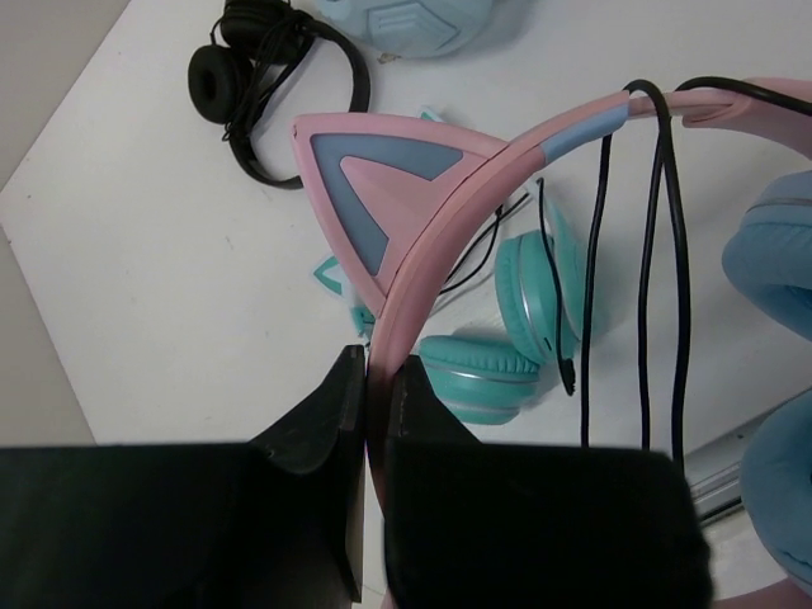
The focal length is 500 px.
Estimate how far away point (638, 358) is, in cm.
34.3
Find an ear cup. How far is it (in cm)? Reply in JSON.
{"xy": [218, 70], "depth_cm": 43.8}
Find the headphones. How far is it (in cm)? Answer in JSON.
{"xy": [419, 28], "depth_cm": 34.2}
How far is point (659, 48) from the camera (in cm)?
33.9
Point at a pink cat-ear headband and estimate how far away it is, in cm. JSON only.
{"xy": [404, 189], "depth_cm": 12.4}
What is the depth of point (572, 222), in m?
0.362
